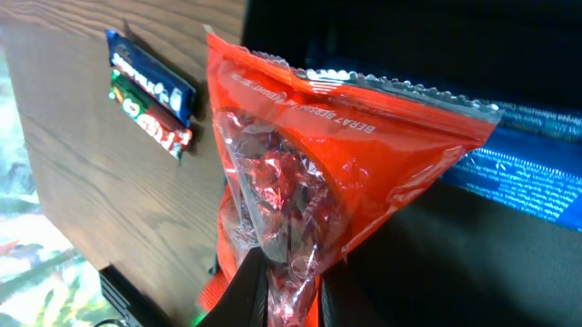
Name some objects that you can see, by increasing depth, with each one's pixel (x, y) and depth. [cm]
- blue plastic packet: [174, 93]; 26.0 cm
- red green candy wrapper: [157, 122]; 28.9 cm

